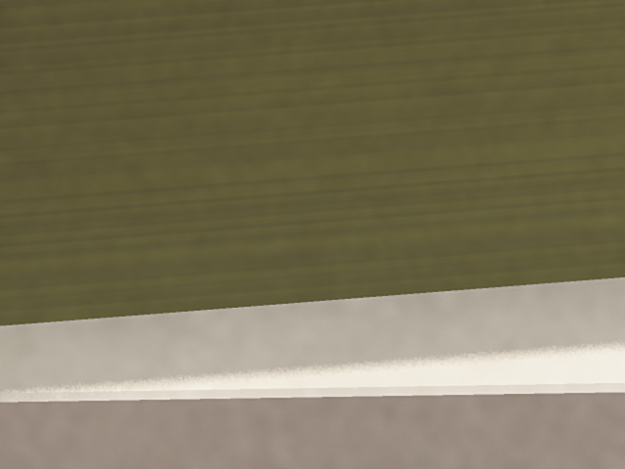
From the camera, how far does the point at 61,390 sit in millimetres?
638

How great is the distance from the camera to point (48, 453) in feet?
2.110

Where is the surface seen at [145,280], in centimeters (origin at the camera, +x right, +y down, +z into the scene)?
(-5.3, 1.5, 68.1)

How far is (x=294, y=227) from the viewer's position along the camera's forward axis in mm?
678

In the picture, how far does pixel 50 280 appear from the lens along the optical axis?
67.9 centimetres

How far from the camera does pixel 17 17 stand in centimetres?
64.7

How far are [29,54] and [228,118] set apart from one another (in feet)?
0.209

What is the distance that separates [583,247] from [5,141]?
0.609 feet

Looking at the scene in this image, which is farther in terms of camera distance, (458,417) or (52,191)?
(52,191)

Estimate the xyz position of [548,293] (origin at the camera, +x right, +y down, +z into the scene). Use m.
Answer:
(0.075, 0.019, 0.683)

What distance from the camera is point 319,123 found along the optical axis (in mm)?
665

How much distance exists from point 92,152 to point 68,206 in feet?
0.063

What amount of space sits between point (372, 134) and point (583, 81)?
2.65 inches

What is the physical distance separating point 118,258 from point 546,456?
0.491 ft

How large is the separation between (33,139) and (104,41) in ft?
0.126

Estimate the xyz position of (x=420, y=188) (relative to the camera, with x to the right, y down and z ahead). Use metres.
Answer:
(0.034, -0.015, 0.675)

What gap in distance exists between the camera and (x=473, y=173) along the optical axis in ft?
2.213

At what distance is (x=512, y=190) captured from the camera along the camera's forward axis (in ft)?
2.223

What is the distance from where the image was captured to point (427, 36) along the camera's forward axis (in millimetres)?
657
